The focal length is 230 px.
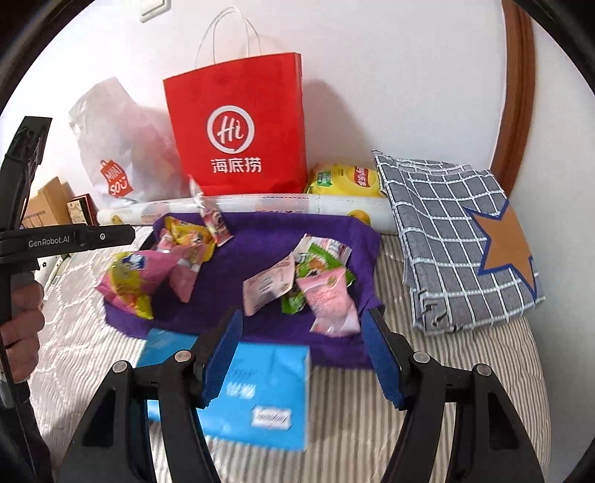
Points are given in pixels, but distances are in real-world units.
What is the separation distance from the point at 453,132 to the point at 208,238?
52.9 cm

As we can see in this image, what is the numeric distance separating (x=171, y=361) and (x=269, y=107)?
1.097ft

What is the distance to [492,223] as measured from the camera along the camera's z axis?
29.0 centimetres

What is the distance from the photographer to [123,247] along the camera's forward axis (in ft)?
1.157

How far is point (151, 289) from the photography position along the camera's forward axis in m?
0.227

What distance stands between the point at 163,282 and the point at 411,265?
0.986 ft

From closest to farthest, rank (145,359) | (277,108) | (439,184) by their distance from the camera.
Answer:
(145,359) → (277,108) → (439,184)

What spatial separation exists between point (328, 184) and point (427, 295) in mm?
256

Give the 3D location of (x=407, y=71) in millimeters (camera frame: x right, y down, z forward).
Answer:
(203, -351, 302)

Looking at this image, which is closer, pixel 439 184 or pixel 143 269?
pixel 143 269

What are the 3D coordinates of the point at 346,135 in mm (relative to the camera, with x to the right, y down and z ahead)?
(88, -240, 417)

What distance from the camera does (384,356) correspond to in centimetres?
8.1

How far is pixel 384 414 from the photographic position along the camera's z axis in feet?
0.558

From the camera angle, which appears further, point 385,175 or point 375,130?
point 375,130

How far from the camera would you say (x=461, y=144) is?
14.96 inches

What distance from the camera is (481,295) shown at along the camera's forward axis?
23.1cm

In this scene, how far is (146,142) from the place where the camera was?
33.2 cm
